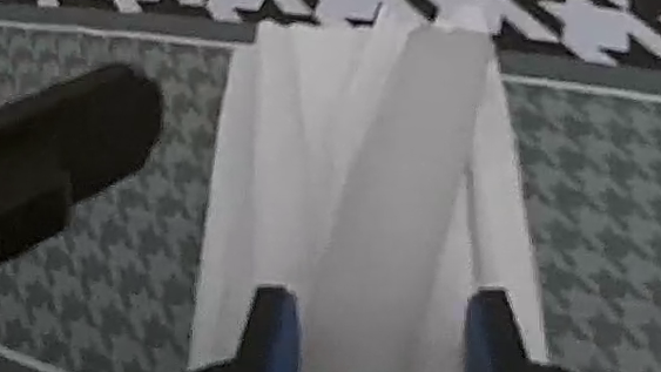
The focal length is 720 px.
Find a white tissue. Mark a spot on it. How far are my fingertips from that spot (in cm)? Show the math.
Where the fingertips would meet: pixel (384, 322), depth ≈ 12.9 cm
White tissue: pixel (368, 175), depth ≈ 15.2 cm
Ahead = object depth - fingertip depth = 15.2 - 12.9 = 2.3 cm
Right of the fingertips ≈ -0.3 cm
Down from the fingertips ≈ -2.6 cm
Distance = √(ahead² + right² + down²) = √(2.3² + (-0.3)² + (-2.6)²) = 3.5 cm
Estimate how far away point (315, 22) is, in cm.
20.7
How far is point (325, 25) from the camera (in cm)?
20.6
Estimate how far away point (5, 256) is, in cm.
8.1
